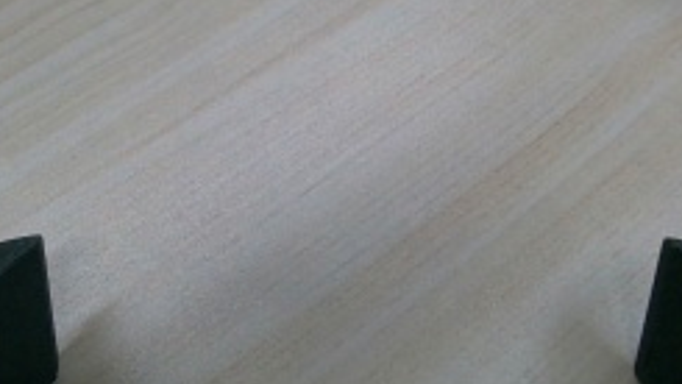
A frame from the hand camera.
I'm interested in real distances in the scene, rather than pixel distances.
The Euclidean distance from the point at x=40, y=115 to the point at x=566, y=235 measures 4.1 in.
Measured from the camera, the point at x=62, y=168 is 4.4 in away.
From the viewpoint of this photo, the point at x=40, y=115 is 4.6 in away.
